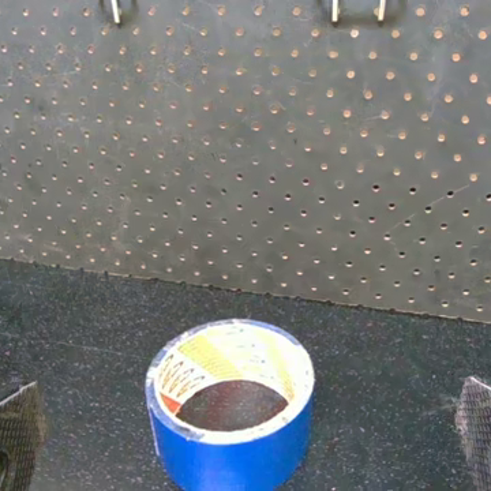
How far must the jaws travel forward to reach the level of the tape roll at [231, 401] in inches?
5 in

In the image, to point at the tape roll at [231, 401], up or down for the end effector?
down

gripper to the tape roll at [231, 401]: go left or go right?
left

